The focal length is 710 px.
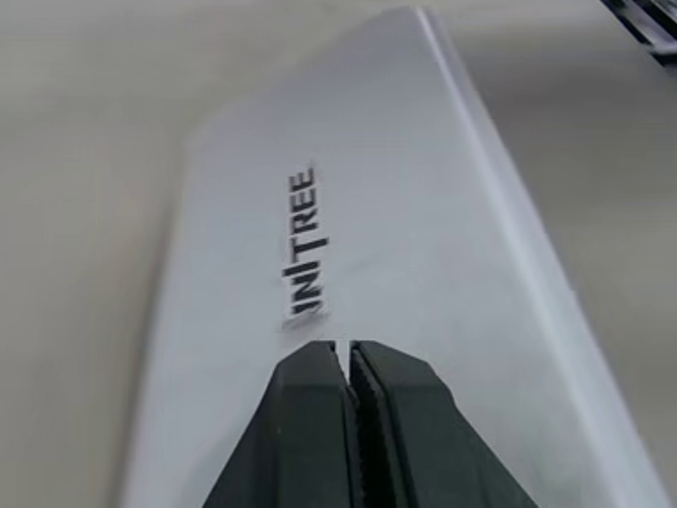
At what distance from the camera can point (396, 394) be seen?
7.6 centimetres

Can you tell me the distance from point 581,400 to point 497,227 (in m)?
0.039

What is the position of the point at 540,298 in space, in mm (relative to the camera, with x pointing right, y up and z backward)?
(31, -7, -111)

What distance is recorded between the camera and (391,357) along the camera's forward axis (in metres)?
0.085

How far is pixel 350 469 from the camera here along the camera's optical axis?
0.068m

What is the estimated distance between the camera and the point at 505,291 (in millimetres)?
113

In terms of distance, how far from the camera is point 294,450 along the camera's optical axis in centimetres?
6.8

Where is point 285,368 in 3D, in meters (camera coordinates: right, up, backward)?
(-0.006, -0.013, -0.081)

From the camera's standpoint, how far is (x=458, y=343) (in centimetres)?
10.8

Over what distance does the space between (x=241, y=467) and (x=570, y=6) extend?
357 millimetres

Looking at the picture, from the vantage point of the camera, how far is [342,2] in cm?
40.0

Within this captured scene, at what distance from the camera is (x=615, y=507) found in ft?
0.271

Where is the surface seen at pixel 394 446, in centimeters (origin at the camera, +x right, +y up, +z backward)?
(0.6, -2.0, -7.0)

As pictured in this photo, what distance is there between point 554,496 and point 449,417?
2.2cm

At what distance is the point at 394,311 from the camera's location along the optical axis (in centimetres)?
11.8
